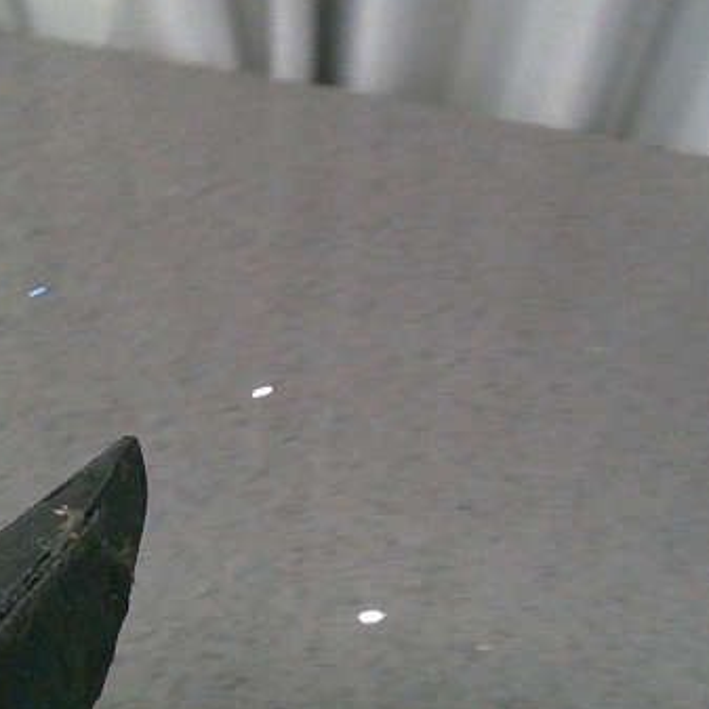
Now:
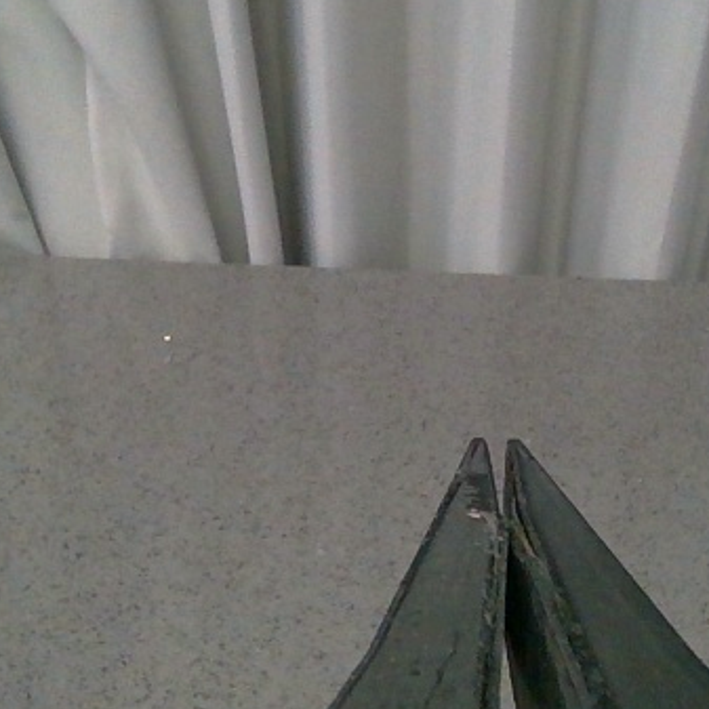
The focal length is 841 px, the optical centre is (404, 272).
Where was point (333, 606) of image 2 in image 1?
[370, 539]
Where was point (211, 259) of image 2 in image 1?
[227, 64]
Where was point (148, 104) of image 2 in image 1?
out of view
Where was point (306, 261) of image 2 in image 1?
[338, 83]
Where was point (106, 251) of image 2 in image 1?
[99, 36]
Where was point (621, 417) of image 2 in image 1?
[701, 333]
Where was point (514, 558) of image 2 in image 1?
on the gripper
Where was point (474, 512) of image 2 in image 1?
on the gripper
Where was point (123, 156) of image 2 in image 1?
out of view
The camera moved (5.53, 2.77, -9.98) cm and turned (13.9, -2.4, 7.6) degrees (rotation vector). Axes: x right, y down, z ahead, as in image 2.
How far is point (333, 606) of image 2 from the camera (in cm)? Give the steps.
Same point in image 1: (370, 539)
Lens distortion: small
With the camera's turn undone = (370, 539) rotated by (-13.9, 2.4, -7.6) degrees = (458, 787)
Shift in y = 787 − 606 = 181 px
Pixels from centre = 787 − 272 = 515 px
Depth = (focal length × move down − pixels from centre × move ahead) / shift = (841 × 2.77 − 515 × (-9.98)) / 181 = (2329.57 − (-5139.7)) / 181 = 7469.27 / 181 = 41.3 cm
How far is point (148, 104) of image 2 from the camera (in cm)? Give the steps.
Same point in image 1: out of view, so can't triangulate
Estimated depth ≈ 63.5 cm
